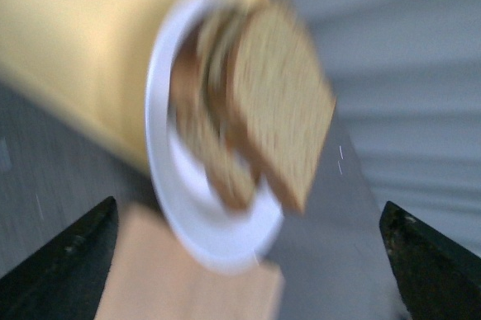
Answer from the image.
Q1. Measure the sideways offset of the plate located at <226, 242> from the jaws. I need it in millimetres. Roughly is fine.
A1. Left: 2 mm.

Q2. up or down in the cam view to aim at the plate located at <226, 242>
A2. Down.

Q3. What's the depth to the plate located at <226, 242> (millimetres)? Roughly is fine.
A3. Roughly 248 mm.

